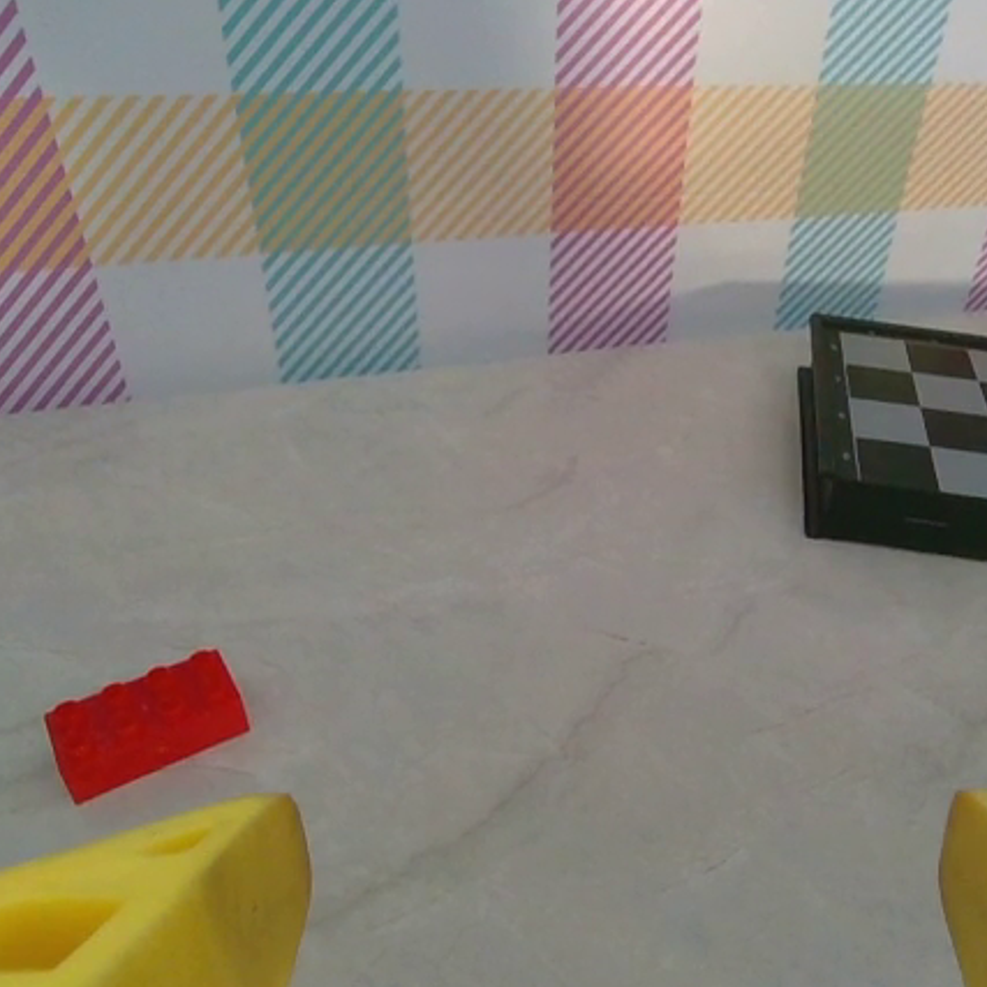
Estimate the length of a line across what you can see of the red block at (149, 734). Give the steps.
Physical size ≈ 3.4 cm
Endpoints: (128, 683), (163, 766)
Size in pixels = √((163 − 128)² + (766 − 683)²) = 90 px
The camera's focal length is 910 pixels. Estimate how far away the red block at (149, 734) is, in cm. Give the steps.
Distance = focal length × physical size ÷ size in pixels = 910 × 3.4 ÷ 90 = 34.4 cm
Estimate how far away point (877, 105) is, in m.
0.60
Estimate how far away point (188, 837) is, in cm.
8.1
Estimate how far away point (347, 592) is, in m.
0.42
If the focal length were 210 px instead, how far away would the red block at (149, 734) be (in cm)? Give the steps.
Distance = focal length × physical size ÷ size in pixels = 210 × 3.4 ÷ 90 = 7.9 cm
